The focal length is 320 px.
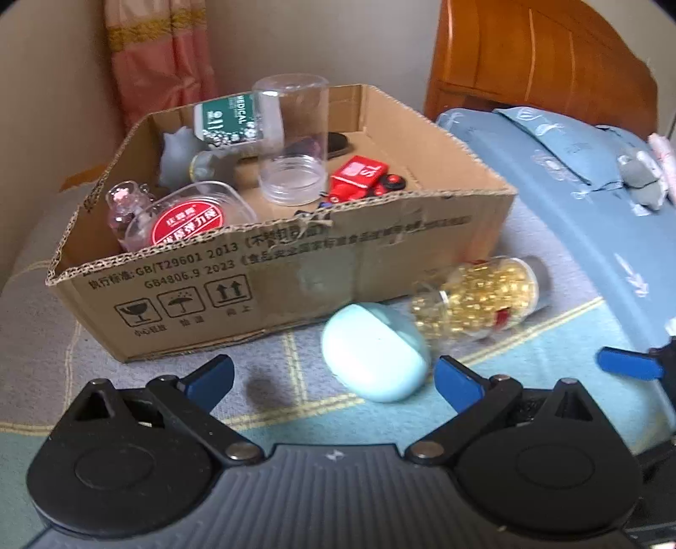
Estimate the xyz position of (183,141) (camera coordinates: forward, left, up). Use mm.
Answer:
(213, 121, 114)

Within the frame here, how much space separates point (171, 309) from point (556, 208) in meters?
0.674

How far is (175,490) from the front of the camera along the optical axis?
0.138 feet

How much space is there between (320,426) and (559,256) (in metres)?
0.259

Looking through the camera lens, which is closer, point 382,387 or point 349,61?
point 382,387

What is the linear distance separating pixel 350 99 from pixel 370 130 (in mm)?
45

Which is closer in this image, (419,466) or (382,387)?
(419,466)

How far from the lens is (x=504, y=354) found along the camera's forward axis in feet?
0.580

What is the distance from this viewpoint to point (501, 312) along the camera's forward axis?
156 mm

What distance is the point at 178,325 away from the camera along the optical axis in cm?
14.7

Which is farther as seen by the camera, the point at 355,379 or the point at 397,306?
the point at 397,306

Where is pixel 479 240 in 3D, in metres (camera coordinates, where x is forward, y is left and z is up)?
(0.173, -0.086, 0.026)

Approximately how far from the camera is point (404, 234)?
14.9 centimetres

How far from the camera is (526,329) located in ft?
0.620

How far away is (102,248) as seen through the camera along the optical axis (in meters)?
0.155

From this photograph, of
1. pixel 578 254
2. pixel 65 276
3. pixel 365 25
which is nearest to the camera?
pixel 65 276

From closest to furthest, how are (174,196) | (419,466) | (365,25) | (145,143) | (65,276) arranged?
1. (419,466)
2. (65,276)
3. (174,196)
4. (145,143)
5. (365,25)

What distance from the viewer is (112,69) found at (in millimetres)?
443

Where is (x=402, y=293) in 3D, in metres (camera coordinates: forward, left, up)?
(0.188, -0.041, -0.006)

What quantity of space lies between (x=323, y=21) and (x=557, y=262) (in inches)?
37.37

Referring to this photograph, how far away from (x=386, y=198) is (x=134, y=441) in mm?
126

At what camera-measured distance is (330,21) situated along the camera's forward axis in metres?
0.719

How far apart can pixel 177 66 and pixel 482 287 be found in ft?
2.323
